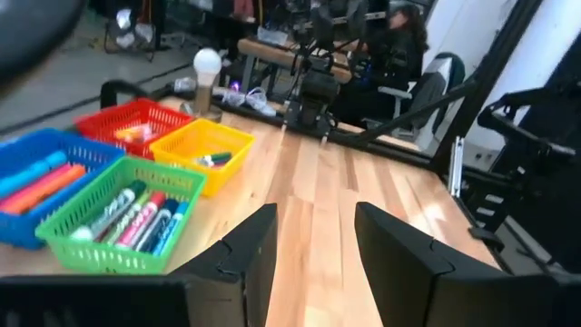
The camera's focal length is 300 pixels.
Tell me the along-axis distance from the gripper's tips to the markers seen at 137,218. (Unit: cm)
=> 20.2 cm
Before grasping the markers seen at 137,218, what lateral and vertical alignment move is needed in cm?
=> Left by 19.1 cm, then down by 11.7 cm
